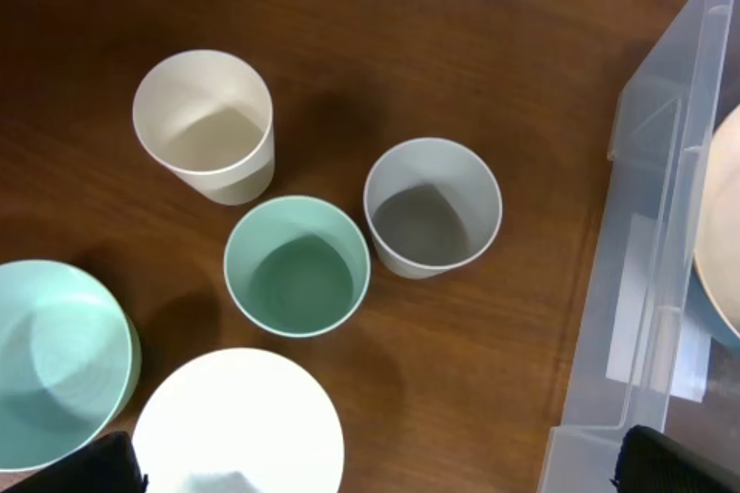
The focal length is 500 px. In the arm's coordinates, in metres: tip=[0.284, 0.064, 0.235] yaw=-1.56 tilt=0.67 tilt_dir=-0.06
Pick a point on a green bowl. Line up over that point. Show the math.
Green bowl: pixel (28, 348)
Going straight down, the gripper lands at: (360, 407)
Error right in the picture ≈ -0.220 m
Error up in the picture ≈ 0.035 m
Picture right, in the arm's axes = (cos(yaw), sin(yaw)) = (cos(-1.56), sin(-1.56)) = (0.011, -1.000)
Picture up, in the arm's axes = (-sin(yaw), cos(yaw)) = (1.000, 0.011)
Move = error right × picture right + error up × picture up = -0.220 × (0.011, -1.000) + 0.035 × (1.000, 0.011) = (0.033, 0.220) m
Target = tip + move = (0.284, 0.064) + (0.033, 0.220) = (0.317, 0.284) m
Distance to move = √(0.033² + 0.220²) = 0.222 m
Lined up to begin with (within 0.02 m)? 0.222 ≥ 0.02, so no
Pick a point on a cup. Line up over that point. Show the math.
Cup: pixel (433, 206)
Going straight down, the gripper lands at: (360, 407)
Error right in the picture ≈ 0.048 m
Error up in the picture ≈ 0.137 m
Picture right, in the arm's axes = (cos(yaw), sin(yaw)) = (cos(-1.56), sin(-1.56)) = (0.011, -1.000)
Picture up, in the arm's axes = (-sin(yaw), cos(yaw)) = (1.000, 0.011)
Move = error right × picture right + error up × picture up = 0.048 × (0.011, -1.000) + 0.137 × (1.000, 0.011) = (0.138, -0.046) m
Target = tip + move = (0.284, 0.064) + (0.138, -0.046) = (0.422, 0.018) m
Distance to move = √(0.138² + (-0.046)²) = 0.145 m
Lined up to begin with (within 0.02 m)? 0.145 ≥ 0.02, so no
